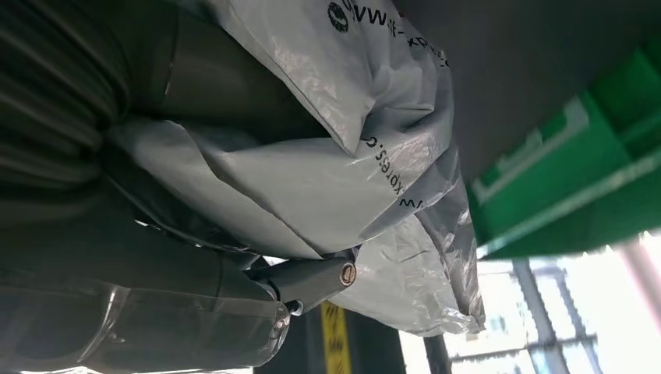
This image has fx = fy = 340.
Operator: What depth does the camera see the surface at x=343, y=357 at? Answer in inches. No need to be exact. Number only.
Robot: 11
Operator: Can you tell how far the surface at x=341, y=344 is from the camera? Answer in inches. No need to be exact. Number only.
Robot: 12
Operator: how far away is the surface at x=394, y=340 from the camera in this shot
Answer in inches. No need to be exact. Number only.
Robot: 12
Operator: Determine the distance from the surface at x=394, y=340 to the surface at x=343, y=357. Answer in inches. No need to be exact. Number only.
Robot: 2
